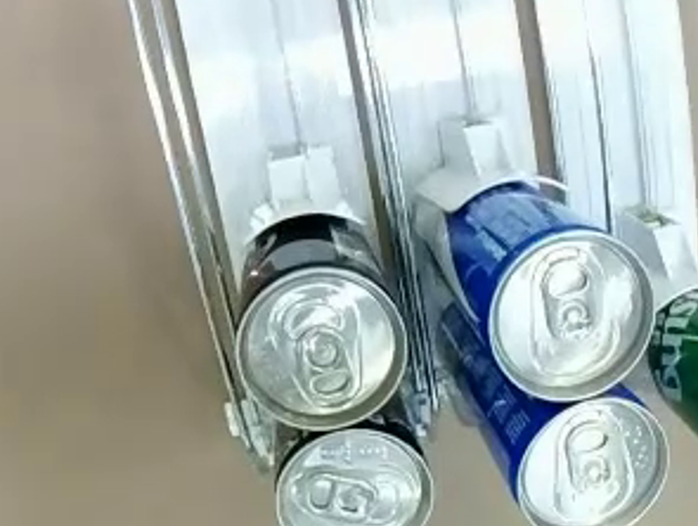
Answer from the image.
Query: Does the gap between the lens and the near-end cans located at (318, 354) exceed 60 centimeters? Return a boolean.
Result: false
Query: What is the depth value of the spot at (173, 202)? Report lengths in cm. A rough figure will do.
Result: 36
Query: At what distance from the camera does the spot at (119, 150) appear? Report lengths in cm. A rough figure will do.
Result: 36
